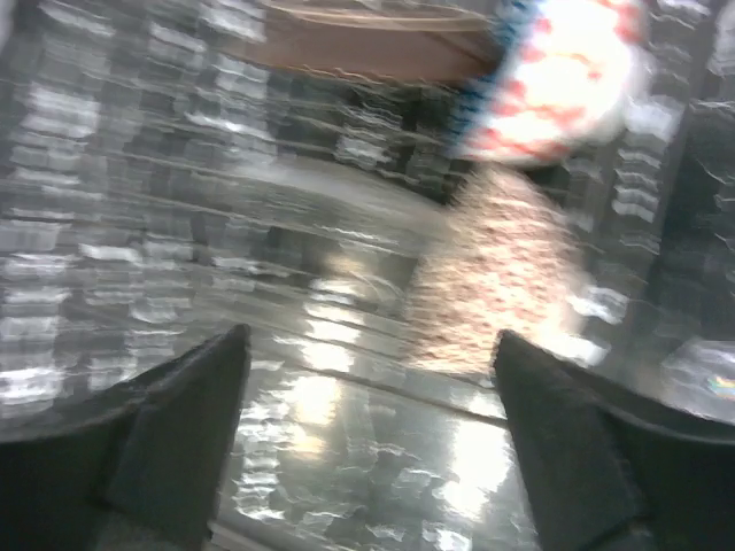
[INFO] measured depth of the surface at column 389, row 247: 13 inches
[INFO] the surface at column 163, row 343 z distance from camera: 15 inches
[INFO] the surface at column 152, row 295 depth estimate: 16 inches
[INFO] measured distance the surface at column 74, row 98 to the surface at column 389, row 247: 13 inches
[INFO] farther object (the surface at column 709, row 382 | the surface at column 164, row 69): the surface at column 164, row 69
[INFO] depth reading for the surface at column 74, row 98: 16 inches
